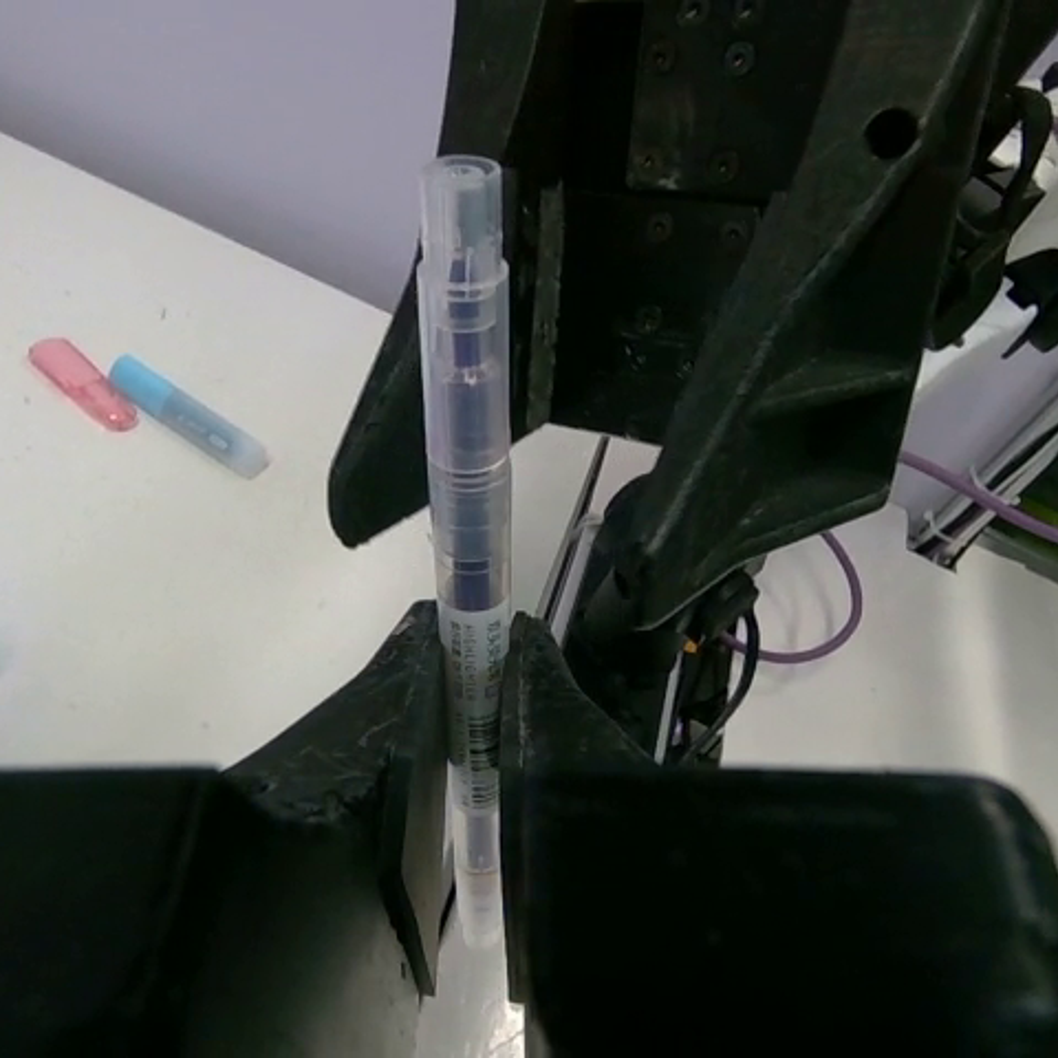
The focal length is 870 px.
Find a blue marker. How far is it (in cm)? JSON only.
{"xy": [135, 380], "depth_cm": 54.9}
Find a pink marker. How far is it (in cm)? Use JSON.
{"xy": [58, 358], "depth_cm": 54.8}
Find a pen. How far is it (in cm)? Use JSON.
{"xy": [459, 270], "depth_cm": 9.1}
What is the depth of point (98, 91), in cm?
70.6
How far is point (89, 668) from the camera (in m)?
0.43
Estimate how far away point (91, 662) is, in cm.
43.2
